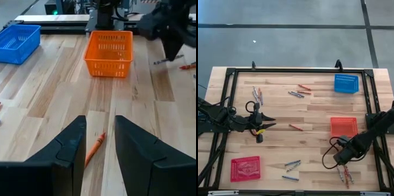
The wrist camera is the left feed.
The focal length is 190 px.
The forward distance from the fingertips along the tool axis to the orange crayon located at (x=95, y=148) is 0.174 m.
